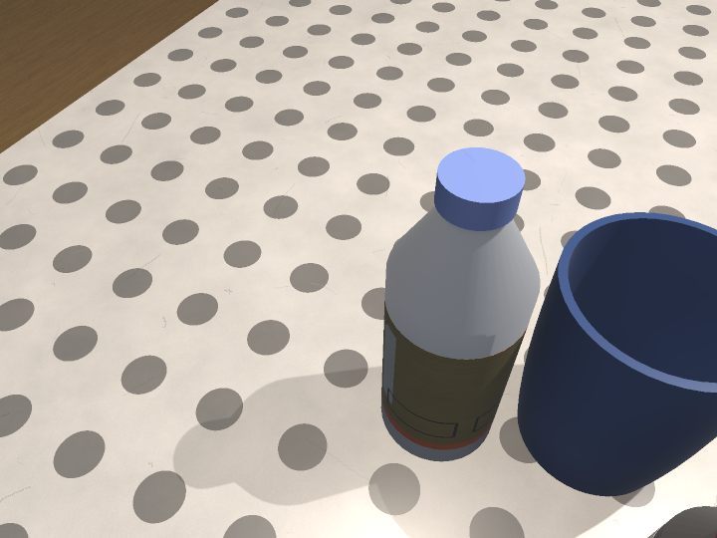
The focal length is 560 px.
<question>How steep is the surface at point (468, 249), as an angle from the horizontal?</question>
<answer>61 deg</answer>
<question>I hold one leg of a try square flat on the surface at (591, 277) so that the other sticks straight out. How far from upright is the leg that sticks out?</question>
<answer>89 deg</answer>
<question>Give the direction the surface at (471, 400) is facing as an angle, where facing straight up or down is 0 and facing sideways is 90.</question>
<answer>90 deg</answer>
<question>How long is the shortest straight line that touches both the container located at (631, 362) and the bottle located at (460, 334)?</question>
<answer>0.7 cm</answer>
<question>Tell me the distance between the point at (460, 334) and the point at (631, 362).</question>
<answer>6.1 cm</answer>
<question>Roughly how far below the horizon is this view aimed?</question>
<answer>49 deg</answer>
